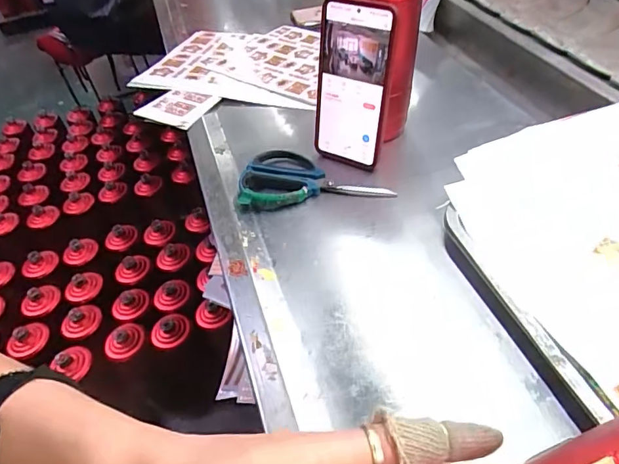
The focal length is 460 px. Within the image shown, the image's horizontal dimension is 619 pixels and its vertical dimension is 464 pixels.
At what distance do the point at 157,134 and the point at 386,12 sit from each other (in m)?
1.072

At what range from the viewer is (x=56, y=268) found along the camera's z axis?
3.509 feet

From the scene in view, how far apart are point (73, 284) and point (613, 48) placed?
106.2 cm

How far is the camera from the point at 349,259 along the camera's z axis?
0.430 meters

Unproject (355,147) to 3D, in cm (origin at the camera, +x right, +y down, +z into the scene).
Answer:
(5.2, -9.6, 52.2)

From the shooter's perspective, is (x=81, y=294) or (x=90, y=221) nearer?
(x=81, y=294)

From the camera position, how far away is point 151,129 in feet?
4.524

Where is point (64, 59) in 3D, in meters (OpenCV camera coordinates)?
(-0.759, -0.534, 1.441)

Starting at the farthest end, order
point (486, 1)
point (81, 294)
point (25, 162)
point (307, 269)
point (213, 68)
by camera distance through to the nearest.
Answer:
point (25, 162)
point (81, 294)
point (486, 1)
point (213, 68)
point (307, 269)

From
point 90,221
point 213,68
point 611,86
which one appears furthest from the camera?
point 90,221

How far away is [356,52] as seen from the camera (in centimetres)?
46.7

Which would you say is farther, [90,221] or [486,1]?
[90,221]

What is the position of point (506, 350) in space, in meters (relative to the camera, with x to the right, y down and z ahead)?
(0.153, 0.092, 0.357)

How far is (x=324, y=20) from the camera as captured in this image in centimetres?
49.0

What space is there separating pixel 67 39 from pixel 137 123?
37.1 centimetres

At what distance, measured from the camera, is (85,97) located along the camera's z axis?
1.898 meters

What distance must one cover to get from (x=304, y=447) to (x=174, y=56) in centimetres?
70.1

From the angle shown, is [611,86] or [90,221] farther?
[90,221]

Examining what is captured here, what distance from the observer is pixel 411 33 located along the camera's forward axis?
19.32 inches

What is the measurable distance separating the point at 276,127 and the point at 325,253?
0.972ft

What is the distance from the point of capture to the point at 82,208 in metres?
1.206

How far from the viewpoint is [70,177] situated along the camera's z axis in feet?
4.191

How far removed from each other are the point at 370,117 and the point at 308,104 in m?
0.161
